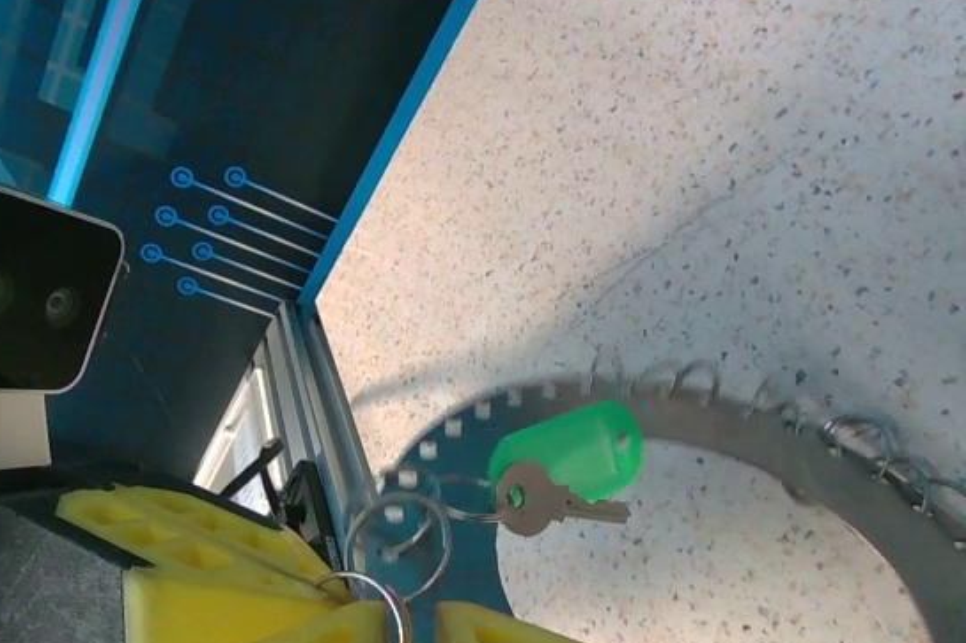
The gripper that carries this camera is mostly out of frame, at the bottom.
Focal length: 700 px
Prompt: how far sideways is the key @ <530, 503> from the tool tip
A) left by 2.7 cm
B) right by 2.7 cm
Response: B)

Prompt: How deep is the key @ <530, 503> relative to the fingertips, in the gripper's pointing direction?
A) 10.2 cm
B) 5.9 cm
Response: B)

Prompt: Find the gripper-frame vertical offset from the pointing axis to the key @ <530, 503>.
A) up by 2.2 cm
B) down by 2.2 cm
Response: B)

